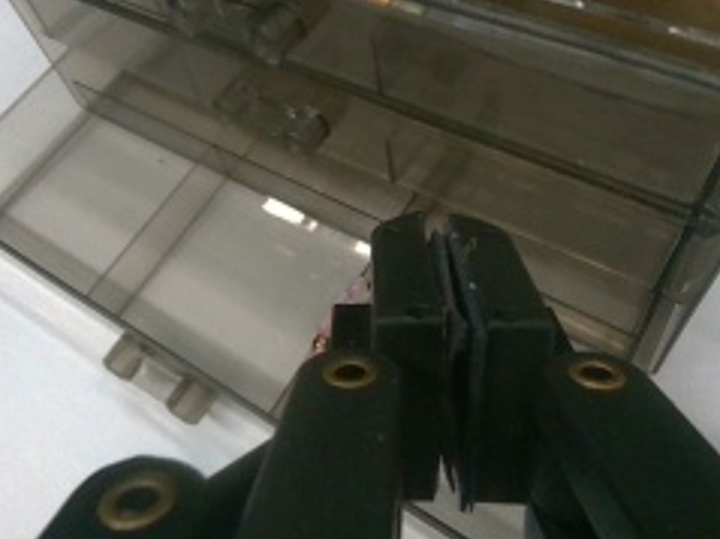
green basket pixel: not in frame
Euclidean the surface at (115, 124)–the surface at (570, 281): 0.182 m
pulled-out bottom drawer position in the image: (170, 251)
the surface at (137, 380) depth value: 0.203 m
